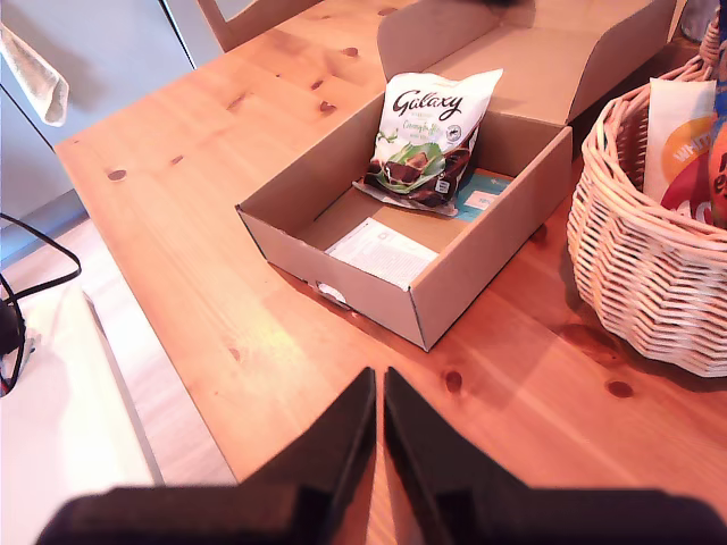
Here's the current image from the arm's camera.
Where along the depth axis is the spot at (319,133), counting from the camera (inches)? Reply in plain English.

Along the camera's viewing axis, the spot at (319,133) is 24.9 in out.

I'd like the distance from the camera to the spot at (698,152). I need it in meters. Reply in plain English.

The spot at (698,152) lies at roughly 0.308 m from the camera.

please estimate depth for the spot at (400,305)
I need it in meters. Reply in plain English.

The spot at (400,305) is at a depth of 0.332 m.

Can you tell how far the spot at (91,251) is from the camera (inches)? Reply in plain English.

In camera coordinates, the spot at (91,251) has a depth of 77.4 in.

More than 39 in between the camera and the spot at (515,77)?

no

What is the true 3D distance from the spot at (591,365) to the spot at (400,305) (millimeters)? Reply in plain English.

Straight-line distance, the spot at (591,365) to the spot at (400,305): 130 mm.

